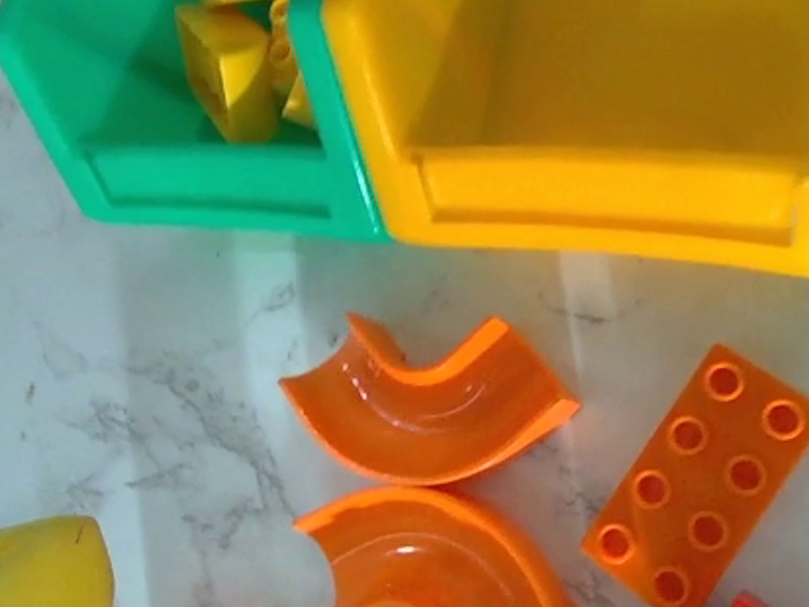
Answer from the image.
Operator: To push the orange lego at x=712, y=468 toward the orange curved plastic brick at x=437, y=423, which side of the orange lego at x=712, y=468 does my hand go on, left or right, from the camera's view?
Robot: right
Operator: To line the orange lego at x=712, y=468 up vertically with the orange curved plastic brick at x=437, y=423 in the picture, must the orange lego at x=712, y=468 slide to the left?
Robot: yes
